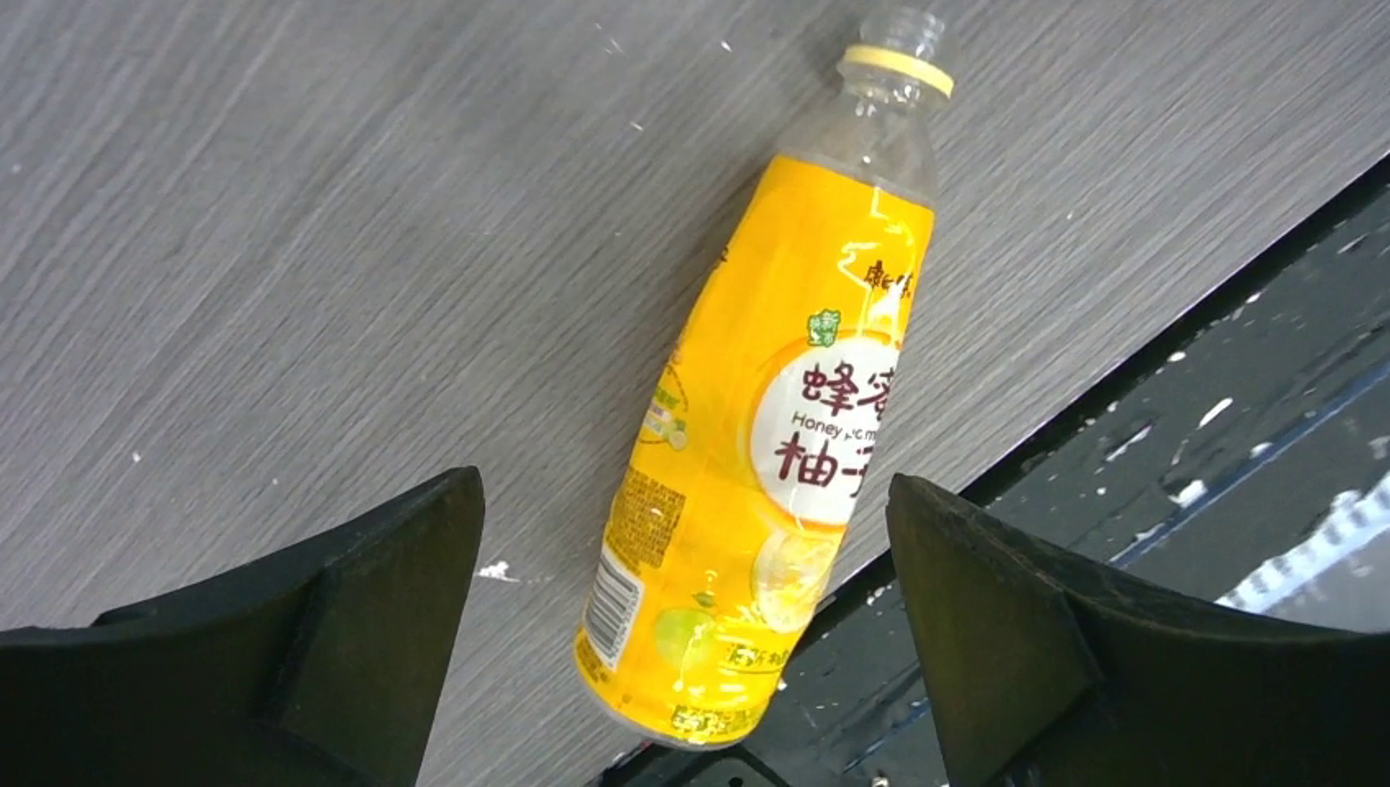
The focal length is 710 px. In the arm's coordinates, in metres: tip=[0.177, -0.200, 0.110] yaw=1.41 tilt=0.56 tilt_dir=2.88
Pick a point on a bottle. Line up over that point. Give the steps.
Bottle: at (736, 495)
Spot straight below the gripper: (670, 400)
Offset right in the image: about 0.017 m
Offset up in the image: about -0.024 m
Image right, in the arm's axes = (cos(yaw), sin(yaw)) = (cos(1.41), sin(1.41)) = (0.160, 0.987)
Image up, in the arm's axes = (-sin(yaw), cos(yaw)) = (-0.987, 0.160)
Move = offset right * image right + offset up * image up = 0.017 * (0.160, 0.987) + (-0.024) * (-0.987, 0.160) = (0.026, 0.013) m
Target = tip + move = (0.177, -0.200) + (0.026, 0.013) = (0.203, -0.187) m
Length of the move = sqrt(0.026^2 + 0.013^2) = 0.029 m
Lined up already (within 0.02 m)? 0.029 >= 0.02, so no
